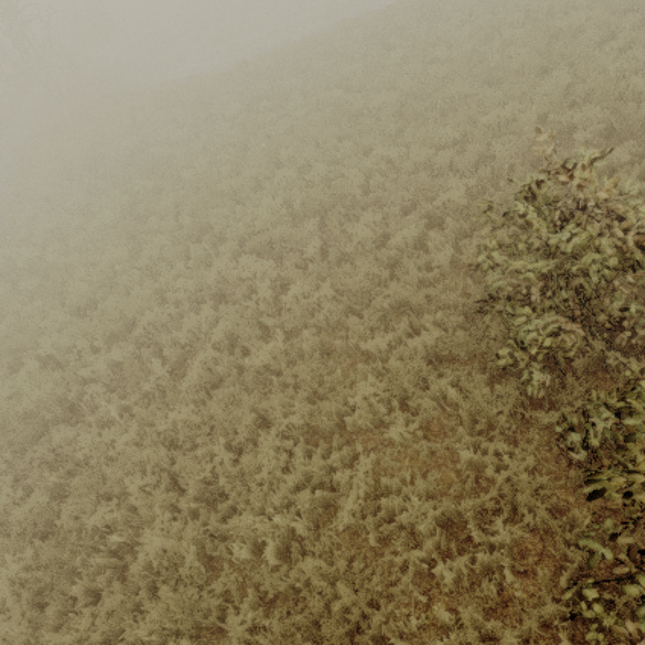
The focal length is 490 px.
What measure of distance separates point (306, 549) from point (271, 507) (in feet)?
2.86

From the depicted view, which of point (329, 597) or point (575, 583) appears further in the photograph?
point (329, 597)

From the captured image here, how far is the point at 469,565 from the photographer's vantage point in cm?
472

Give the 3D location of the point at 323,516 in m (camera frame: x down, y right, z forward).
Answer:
(2.20, 0.03, 5.89)

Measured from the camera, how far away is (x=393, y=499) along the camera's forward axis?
5278 millimetres

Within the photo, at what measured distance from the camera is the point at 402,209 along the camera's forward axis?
8.80 meters

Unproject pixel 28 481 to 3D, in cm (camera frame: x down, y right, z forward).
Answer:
(226, -426, 766)

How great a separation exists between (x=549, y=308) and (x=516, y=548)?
2.41 m

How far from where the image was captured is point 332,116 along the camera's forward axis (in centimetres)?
1190

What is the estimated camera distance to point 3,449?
8126 mm

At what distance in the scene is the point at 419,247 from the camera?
8179 mm

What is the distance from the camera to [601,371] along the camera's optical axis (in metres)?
5.66

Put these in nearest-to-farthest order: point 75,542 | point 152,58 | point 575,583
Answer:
1. point 575,583
2. point 75,542
3. point 152,58

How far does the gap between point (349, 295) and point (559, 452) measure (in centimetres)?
370

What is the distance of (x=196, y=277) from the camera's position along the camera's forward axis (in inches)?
373

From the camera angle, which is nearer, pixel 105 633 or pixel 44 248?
pixel 105 633

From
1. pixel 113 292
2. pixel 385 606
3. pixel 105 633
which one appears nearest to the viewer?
pixel 385 606

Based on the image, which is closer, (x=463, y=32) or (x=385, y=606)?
(x=385, y=606)

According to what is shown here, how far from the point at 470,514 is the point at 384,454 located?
1.36 meters

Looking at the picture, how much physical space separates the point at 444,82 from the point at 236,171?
230 inches

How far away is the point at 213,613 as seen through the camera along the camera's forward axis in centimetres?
549

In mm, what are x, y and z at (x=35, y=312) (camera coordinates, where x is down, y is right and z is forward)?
(-273, -6102, 10850)

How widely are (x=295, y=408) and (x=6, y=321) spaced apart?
8400 mm
